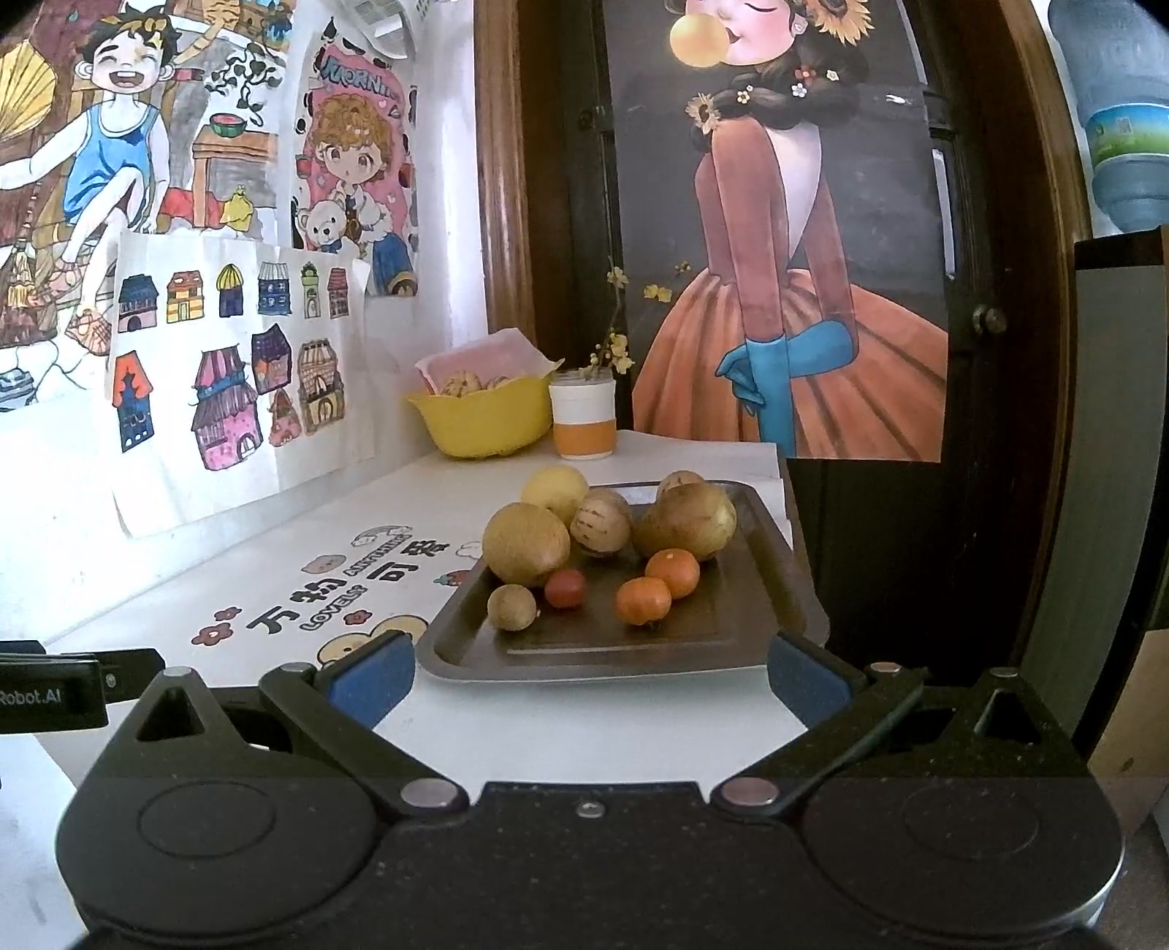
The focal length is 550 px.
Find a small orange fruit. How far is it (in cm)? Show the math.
Pixel: (676, 565)
Edge pixels: (657, 555), (696, 587)
Apparent size = sqrt((696 - 657)^2 + (587 - 555)^2) = 50 px
Real size: about 2.9 cm
Depth = focal length * real size / apparent size = 550 * 2.9 / 50 = 31.9 cm
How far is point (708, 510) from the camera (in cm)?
33.5
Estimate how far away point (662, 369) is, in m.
0.967
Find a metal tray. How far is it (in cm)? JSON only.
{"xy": [752, 595], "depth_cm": 30.5}
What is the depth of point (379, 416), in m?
0.663
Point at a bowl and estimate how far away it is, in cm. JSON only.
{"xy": [501, 420], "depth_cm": 66.0}
